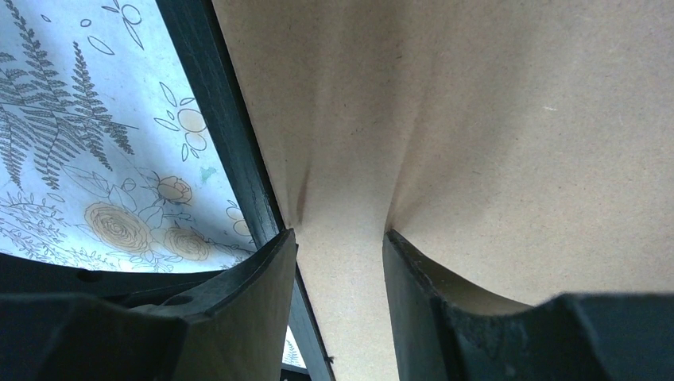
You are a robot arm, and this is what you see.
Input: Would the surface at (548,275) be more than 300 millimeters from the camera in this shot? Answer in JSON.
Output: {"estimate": false}
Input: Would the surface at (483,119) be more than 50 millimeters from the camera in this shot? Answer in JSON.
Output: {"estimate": true}
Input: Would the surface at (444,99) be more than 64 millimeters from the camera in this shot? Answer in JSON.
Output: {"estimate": true}
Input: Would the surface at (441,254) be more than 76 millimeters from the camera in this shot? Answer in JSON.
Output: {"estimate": true}
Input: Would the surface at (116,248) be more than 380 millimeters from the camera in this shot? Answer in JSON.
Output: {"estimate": false}
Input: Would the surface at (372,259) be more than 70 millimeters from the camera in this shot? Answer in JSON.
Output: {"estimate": true}
